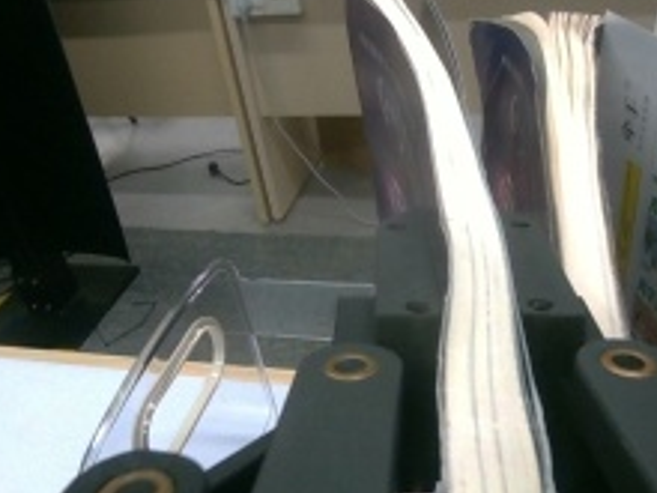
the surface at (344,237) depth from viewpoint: 5.8 feet
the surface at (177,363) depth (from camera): 1.0 feet
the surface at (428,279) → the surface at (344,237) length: 5.5 feet
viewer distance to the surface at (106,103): 5.9 feet
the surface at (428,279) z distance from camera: 0.3 feet
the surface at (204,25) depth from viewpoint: 5.2 feet
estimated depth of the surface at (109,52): 5.6 feet
